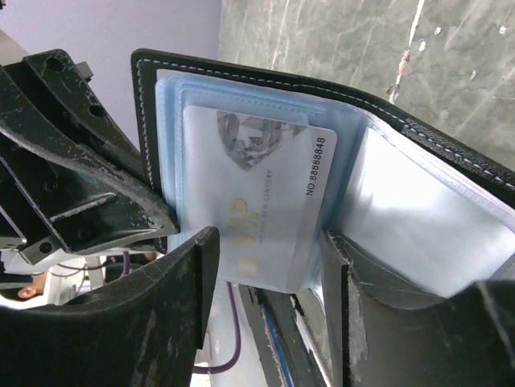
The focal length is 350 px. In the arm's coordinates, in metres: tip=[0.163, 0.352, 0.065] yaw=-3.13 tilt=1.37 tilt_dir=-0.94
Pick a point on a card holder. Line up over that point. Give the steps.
Card holder: at (433, 209)
Spot straight below the gripper: (283, 235)
Offset right in the image ≈ 0.053 m
Offset up in the image ≈ 0.010 m
Image right, in the arm's axes = (cos(yaw), sin(yaw)) = (cos(-3.13), sin(-3.13)) = (-1.000, -0.012)
Image up, in the arm's axes = (-sin(yaw), cos(yaw)) = (0.012, -1.000)
Move = offset right * image right + offset up * image up = 0.053 * (-1.000, -0.012) + 0.010 * (0.012, -1.000) = (-0.053, -0.011) m
New position = tip + move = (0.163, 0.352) + (-0.053, -0.011) = (0.110, 0.341) m
Distance to move = sqrt((-0.053)^2 + (-0.011)^2) = 0.054 m
Already lined up (within 0.02 m)? 0.054 >= 0.02, so no
